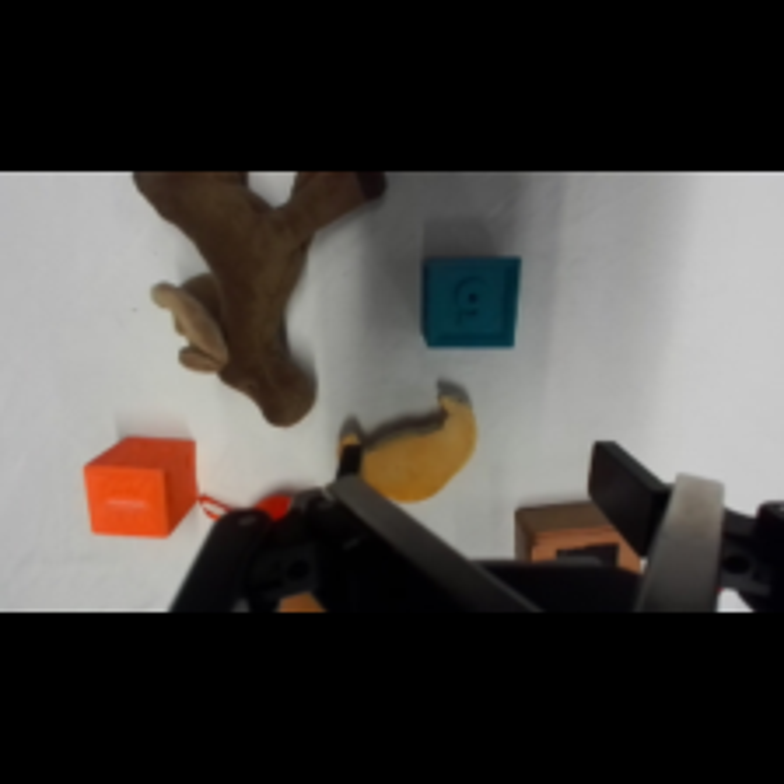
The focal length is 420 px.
- Would a 4 inches slot accommodate the blue cube @ <470, 302> widthwise? Write 1 for yes and 0 for no.
- 1
- How much distance separates the camera from the orange cube @ <141, 484>? Tell me briefly.
- The orange cube @ <141, 484> sits 11.7 inches from the camera.
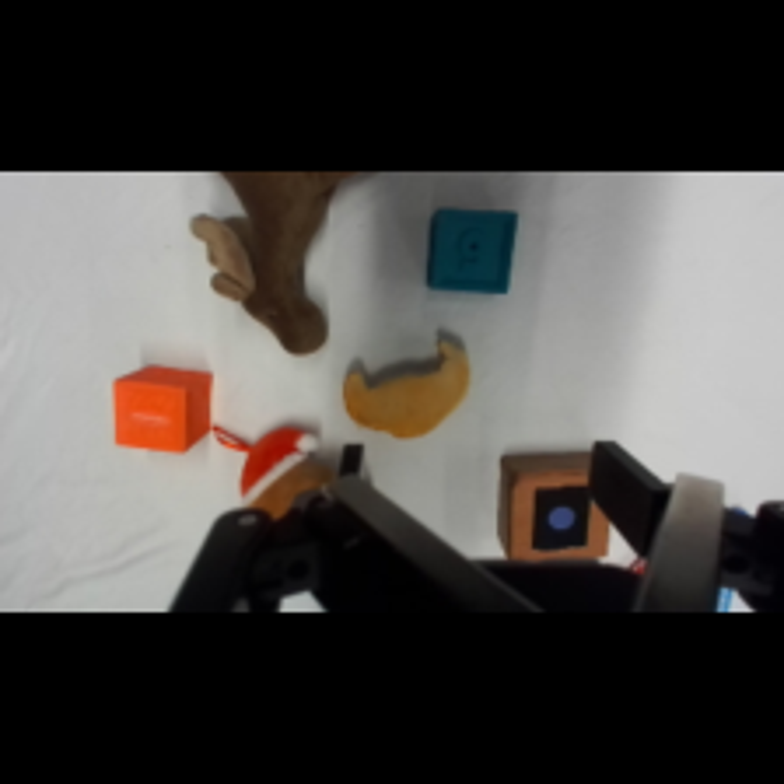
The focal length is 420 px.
- How much distance separates the camera from the blue cube? Tell me briefly.
- The blue cube sits 12.0 inches from the camera.
